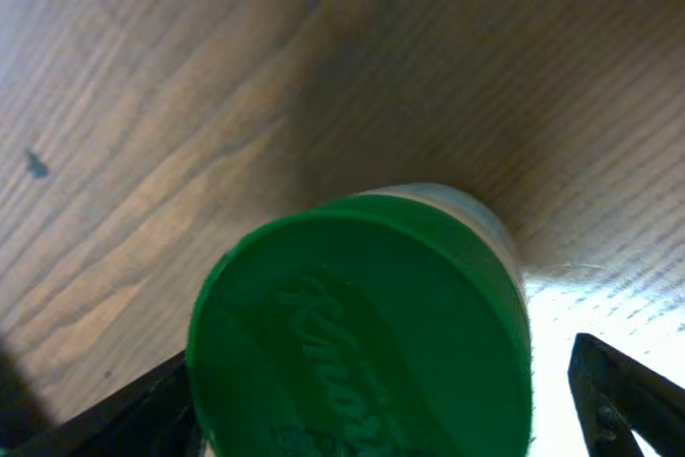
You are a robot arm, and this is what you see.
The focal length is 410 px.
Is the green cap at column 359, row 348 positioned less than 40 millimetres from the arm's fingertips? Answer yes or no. yes
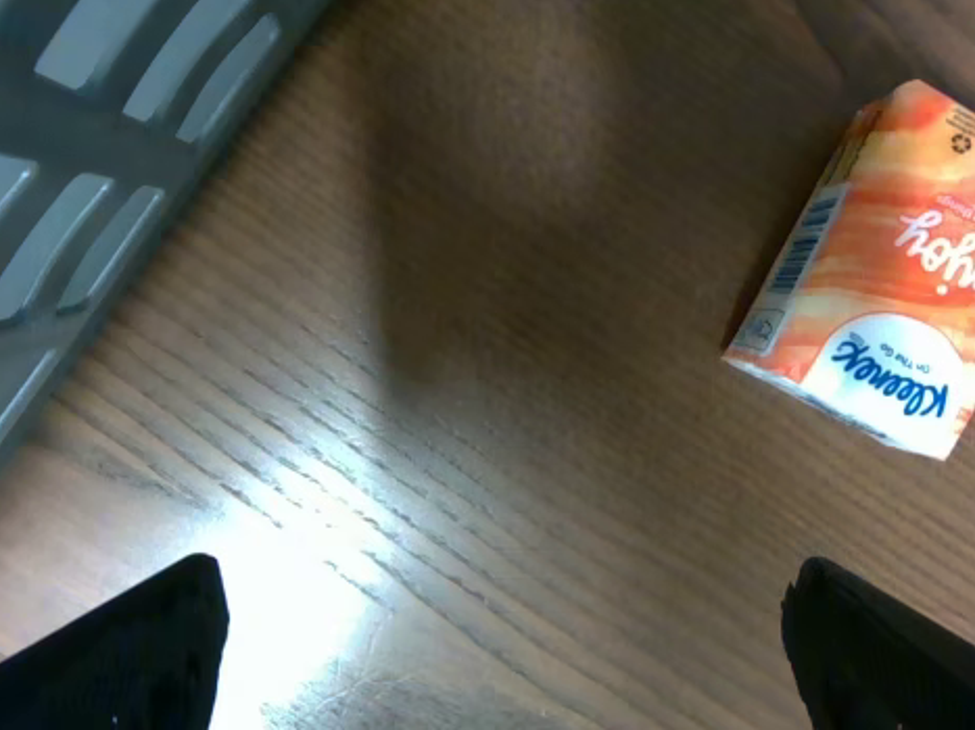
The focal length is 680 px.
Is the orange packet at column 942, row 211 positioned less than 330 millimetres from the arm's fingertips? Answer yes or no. yes
